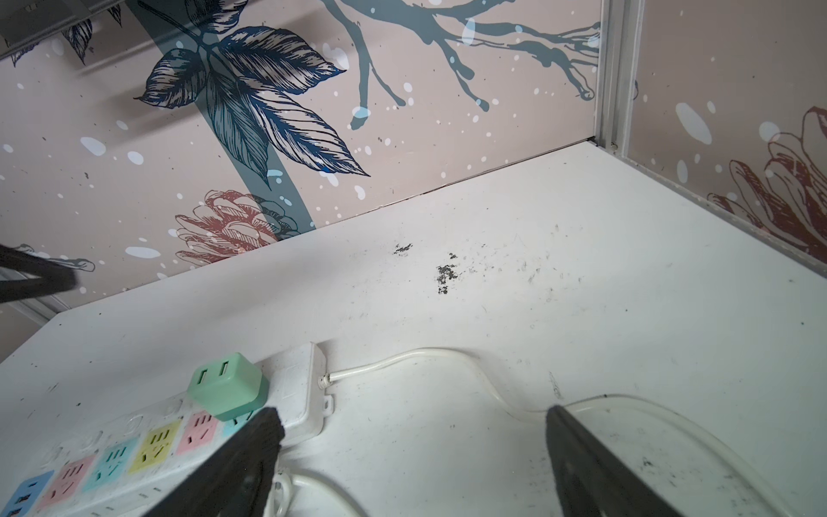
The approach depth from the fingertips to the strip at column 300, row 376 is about 5 in.
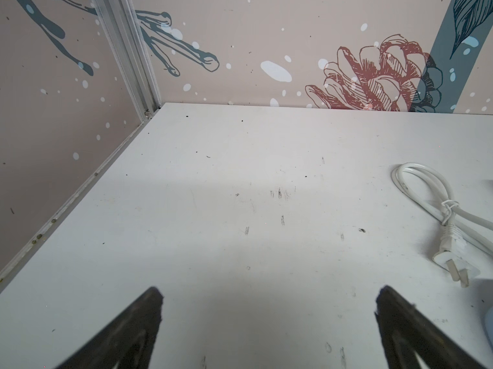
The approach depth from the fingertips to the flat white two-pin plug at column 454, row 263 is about 3 in.
